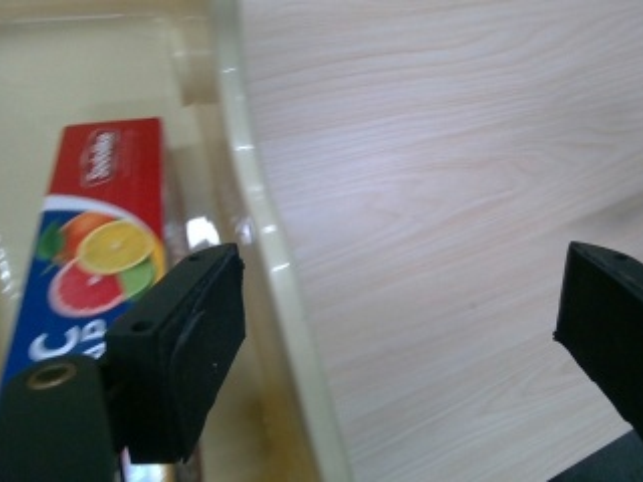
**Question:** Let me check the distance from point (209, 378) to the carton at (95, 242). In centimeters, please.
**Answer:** Around 13.3 cm.

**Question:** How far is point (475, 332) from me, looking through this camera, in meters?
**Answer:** I'd estimate 0.335 m.

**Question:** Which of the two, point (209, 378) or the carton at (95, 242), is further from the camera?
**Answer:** The carton at (95, 242) is the more distant one.

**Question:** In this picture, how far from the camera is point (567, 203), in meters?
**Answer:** About 0.372 m from the camera.

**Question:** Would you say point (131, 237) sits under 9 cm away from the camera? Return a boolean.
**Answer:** False

